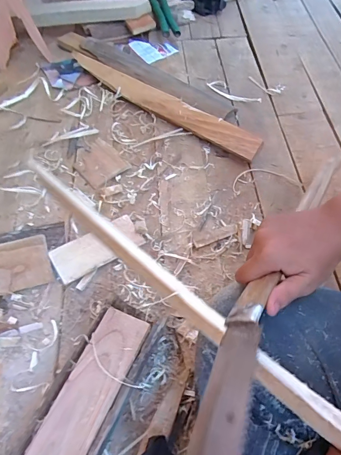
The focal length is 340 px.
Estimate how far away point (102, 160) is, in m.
0.675
